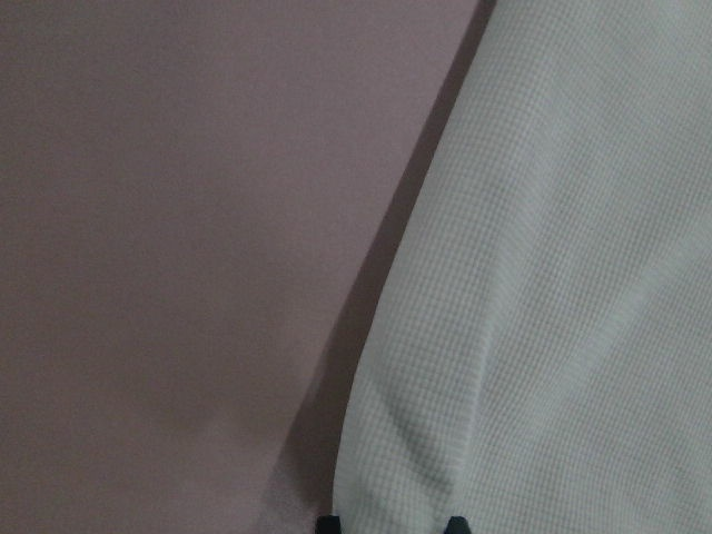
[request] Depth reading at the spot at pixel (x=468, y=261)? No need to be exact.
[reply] Looks like 156 mm.
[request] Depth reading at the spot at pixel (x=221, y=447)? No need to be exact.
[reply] Looks like 157 mm.
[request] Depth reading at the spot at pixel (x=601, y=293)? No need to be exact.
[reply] Looks like 178 mm.
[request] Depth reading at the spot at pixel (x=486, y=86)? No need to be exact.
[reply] Looks like 167 mm.
